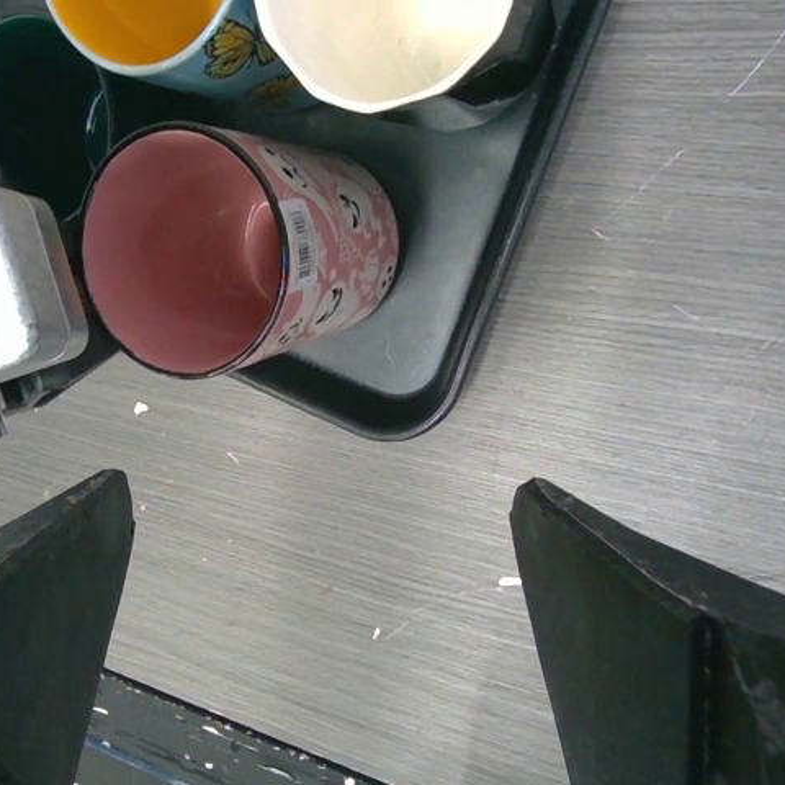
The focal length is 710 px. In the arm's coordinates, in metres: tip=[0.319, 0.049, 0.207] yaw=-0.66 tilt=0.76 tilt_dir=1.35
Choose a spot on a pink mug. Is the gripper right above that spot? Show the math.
Pink mug: pixel (239, 224)
Spot straight below the gripper: (488, 360)
Offset right in the picture ≈ -0.095 m
Offset up in the picture ≈ 0.060 m
Picture right, in the arm's axes = (cos(yaw), sin(yaw)) = (cos(-0.66), sin(-0.66)) = (0.790, -0.613)
Picture up, in the arm's axes = (-sin(yaw), cos(yaw)) = (0.613, 0.790)
Move = offset right × picture right + offset up × picture up = -0.095 × (0.790, -0.613) + 0.060 × (0.613, 0.790) = (-0.038, 0.106) m
Goal = tip + move = (0.319, 0.049) + (-0.038, 0.106) = (0.281, 0.155) m
Distance to move = √((-0.038)² + 0.106²) = 0.113 m
Lined up (within 0.02 m)? 0.113 ≥ 0.02, so no
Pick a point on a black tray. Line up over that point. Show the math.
Black tray: pixel (375, 376)
Spot straight below the gripper: (488, 360)
Offset right in the picture ≈ -0.055 m
Offset up in the picture ≈ -0.011 m
Picture right, in the arm's axes = (cos(yaw), sin(yaw)) = (cos(-0.66), sin(-0.66)) = (0.790, -0.613)
Picture up, in the arm's axes = (-sin(yaw), cos(yaw)) = (0.613, 0.790)
Move = offset right × picture right + offset up × picture up = -0.055 × (0.790, -0.613) + (-0.011) × (0.613, 0.790) = (-0.050, 0.025) m
Goal = tip + move = (0.319, 0.049) + (-0.050, 0.025) = (0.269, 0.074) m
Distance to move = √((-0.050)² + 0.025²) = 0.056 m
Lined up to begin with (within 0.02 m)? 0.056 ≥ 0.02, so no
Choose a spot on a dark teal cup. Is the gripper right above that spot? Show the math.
Dark teal cup: pixel (33, 113)
Spot straight below the gripper: (488, 360)
Offset right in the picture ≈ -0.212 m
Offset up in the picture ≈ 0.117 m
Picture right, in the arm's axes = (cos(yaw), sin(yaw)) = (cos(-0.66), sin(-0.66)) = (0.790, -0.613)
Picture up, in the arm's axes = (-sin(yaw), cos(yaw)) = (0.613, 0.790)
Move = offset right × picture right + offset up × picture up = -0.212 × (0.790, -0.613) + 0.117 × (0.613, 0.790) = (-0.096, 0.222) m
Goal = tip + move = (0.319, 0.049) + (-0.096, 0.222) = (0.223, 0.271) m
Distance to move = √((-0.096)² + 0.222²) = 0.242 m
Lined up (within 0.02 m)? 0.242 ≥ 0.02, so no
